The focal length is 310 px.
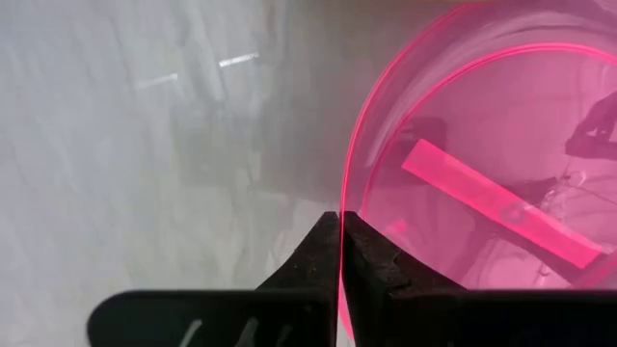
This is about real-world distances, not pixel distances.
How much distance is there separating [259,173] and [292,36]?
0.049m

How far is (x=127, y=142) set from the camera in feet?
0.363

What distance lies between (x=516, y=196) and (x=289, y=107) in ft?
0.309

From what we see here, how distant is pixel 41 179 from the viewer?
0.113 m

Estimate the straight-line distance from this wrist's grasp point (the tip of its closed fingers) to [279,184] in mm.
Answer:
30

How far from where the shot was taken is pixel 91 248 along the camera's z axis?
0.408 ft

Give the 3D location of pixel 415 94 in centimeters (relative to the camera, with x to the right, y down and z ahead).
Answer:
(3.7, -2.9, 11.0)

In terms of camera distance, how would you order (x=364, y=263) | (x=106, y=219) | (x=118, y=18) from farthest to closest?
1. (x=106, y=219)
2. (x=118, y=18)
3. (x=364, y=263)

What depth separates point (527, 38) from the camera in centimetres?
10.4

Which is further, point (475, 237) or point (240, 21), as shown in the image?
point (475, 237)

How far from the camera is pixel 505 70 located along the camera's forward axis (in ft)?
0.353

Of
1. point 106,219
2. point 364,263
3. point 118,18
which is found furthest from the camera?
point 106,219

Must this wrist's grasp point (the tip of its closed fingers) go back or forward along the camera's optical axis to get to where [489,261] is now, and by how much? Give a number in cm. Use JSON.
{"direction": "forward", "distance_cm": 2.1}

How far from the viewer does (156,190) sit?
0.118m

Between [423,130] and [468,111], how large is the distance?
17 millimetres

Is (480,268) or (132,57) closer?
(132,57)

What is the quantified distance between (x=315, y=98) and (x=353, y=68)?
16 millimetres

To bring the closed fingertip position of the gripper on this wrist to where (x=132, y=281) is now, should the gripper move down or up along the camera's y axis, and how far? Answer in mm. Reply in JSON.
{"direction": "down", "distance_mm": 25}

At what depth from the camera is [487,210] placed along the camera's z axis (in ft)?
0.403

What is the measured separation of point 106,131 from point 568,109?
166 millimetres

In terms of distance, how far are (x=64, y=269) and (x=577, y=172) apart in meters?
0.208

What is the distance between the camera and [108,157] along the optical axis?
112mm

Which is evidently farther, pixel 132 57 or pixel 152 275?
pixel 152 275

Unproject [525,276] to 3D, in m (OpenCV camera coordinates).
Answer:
(0.093, 0.043, 0.134)

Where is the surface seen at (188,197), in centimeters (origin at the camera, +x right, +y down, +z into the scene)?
(-4.7, 0.8, 12.0)

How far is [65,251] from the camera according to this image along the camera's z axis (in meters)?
0.124

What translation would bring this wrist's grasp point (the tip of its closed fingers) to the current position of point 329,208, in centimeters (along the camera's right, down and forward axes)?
(-0.3, -0.6, 1.6)
